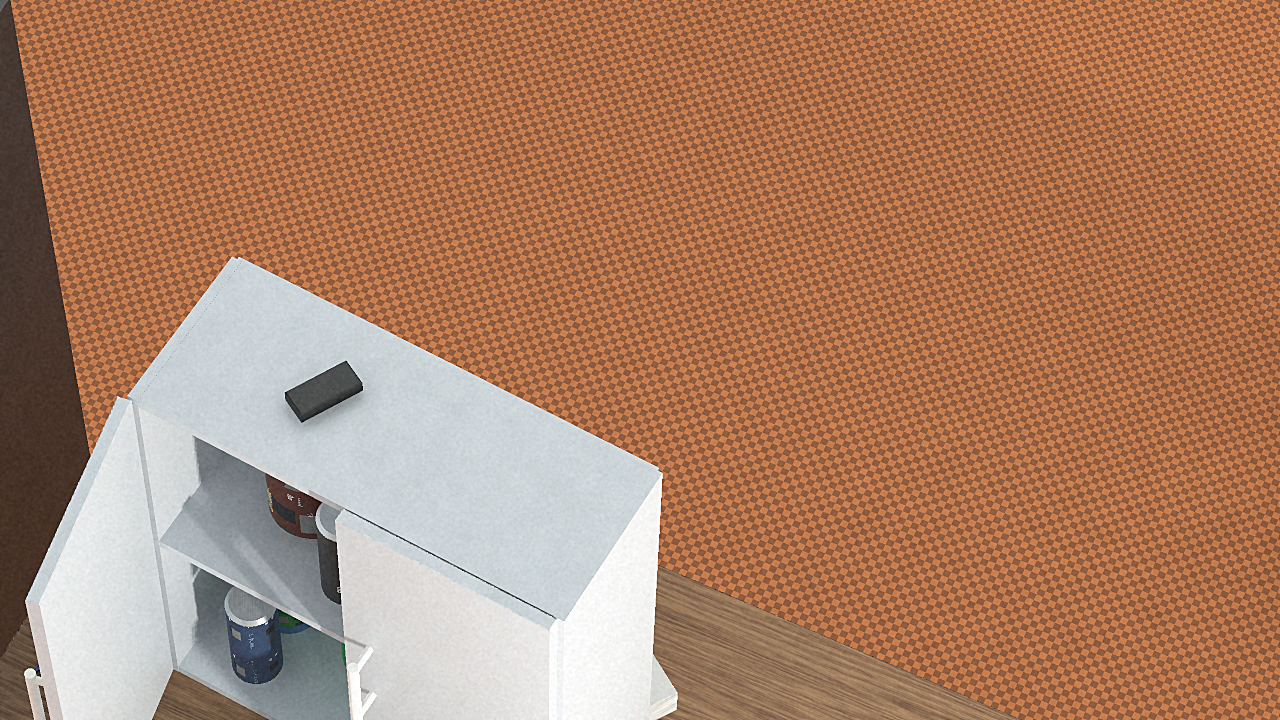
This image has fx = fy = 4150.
As the crow flies, the surface at 277,618 to the block at 323,391 is 0.44m.
The photo places the block at 323,391 at a depth of 3.84m.
From where the picture was taken, the surface at 397,190 is about 5.63m away.
